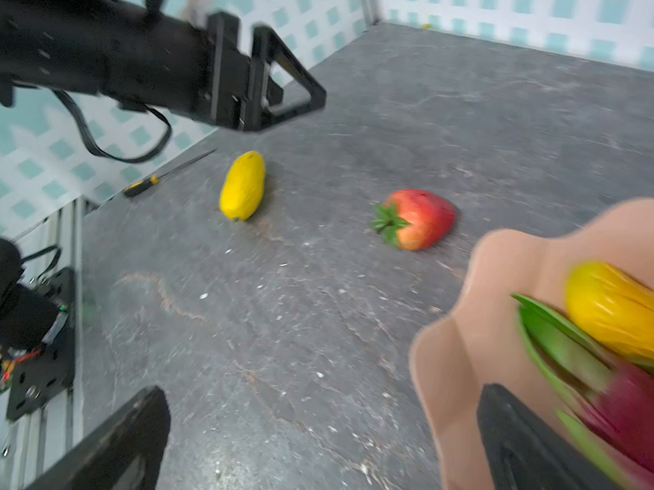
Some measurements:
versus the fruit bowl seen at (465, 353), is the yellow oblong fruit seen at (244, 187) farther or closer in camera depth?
farther
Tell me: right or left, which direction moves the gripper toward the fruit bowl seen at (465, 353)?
right
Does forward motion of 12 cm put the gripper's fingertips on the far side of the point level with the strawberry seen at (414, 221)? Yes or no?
no
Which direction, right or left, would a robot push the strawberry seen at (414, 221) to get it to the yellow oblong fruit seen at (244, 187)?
left
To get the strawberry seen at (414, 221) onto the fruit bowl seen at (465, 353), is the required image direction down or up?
down
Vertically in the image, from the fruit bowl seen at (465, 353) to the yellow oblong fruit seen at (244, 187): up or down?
up
